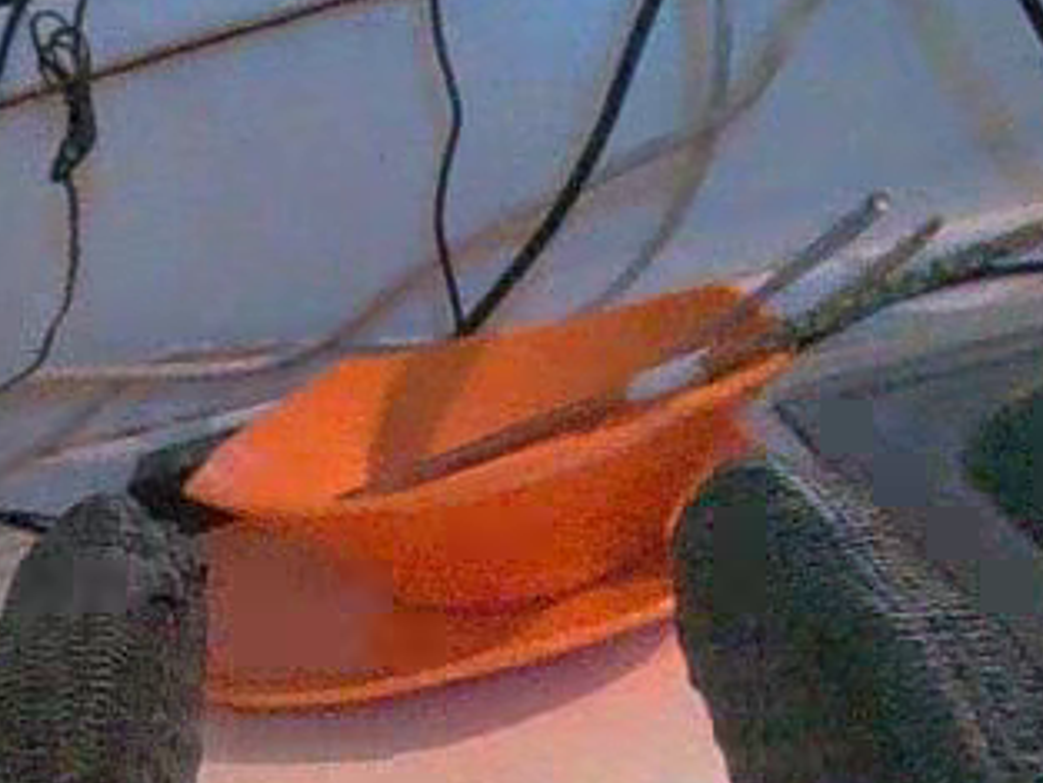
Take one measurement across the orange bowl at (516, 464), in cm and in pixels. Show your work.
Actual span: about 13.3 cm
Edges: (252, 520), (735, 419)
Apparent span = sqrt((735 - 252)^2 + (520 - 419)^2) = 493 px
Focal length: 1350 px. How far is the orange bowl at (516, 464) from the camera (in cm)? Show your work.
Depth = focal length * actual span / apparent span = 1350 * 13.3 / 493 = 36.4 cm
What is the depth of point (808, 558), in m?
0.083
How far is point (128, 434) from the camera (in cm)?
61.3
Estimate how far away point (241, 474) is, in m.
0.434
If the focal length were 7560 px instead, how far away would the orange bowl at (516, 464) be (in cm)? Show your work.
Depth = focal length * actual span / apparent span = 7560 * 13.3 / 493 = 204.0 cm
